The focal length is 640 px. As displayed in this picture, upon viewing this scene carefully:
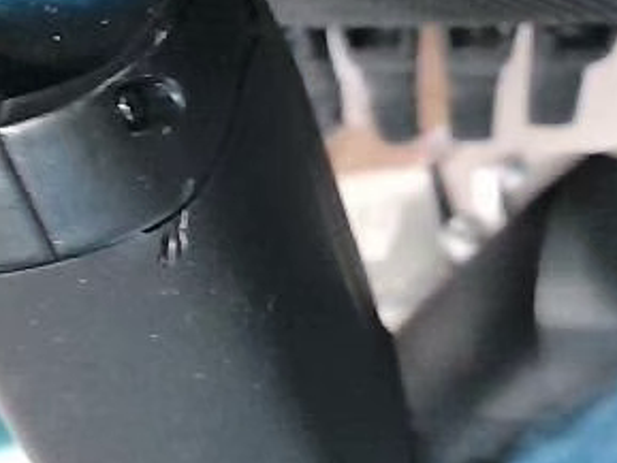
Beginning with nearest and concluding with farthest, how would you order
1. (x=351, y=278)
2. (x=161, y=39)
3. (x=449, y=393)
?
(x=161, y=39), (x=351, y=278), (x=449, y=393)

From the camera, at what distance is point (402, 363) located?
9.45 inches

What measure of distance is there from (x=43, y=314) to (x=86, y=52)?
0.096ft

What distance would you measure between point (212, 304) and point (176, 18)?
32 mm

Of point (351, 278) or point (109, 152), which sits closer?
point (109, 152)

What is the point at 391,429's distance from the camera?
10.4cm

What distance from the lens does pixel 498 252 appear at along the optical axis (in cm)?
21.9

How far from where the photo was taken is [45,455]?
9.0cm

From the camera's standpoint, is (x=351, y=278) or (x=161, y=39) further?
(x=351, y=278)

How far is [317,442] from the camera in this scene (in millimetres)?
91

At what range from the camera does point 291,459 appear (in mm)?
91

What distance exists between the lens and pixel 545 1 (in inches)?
3.34

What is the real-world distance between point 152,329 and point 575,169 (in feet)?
0.549

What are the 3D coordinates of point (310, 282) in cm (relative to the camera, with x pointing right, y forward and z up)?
(0.0, 8.4, -0.7)

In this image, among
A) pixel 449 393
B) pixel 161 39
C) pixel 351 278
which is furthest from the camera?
pixel 449 393

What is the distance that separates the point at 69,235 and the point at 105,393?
0.88 inches

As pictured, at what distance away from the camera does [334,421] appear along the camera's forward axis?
0.092 metres

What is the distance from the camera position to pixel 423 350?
23.5 centimetres

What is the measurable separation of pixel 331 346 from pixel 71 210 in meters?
0.038

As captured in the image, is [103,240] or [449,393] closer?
[103,240]

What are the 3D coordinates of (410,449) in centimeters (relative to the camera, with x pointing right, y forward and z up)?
(1.8, 11.1, -3.8)

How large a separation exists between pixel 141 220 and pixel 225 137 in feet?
0.040

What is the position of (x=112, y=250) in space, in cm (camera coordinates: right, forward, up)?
(-2.0, 7.2, -0.2)
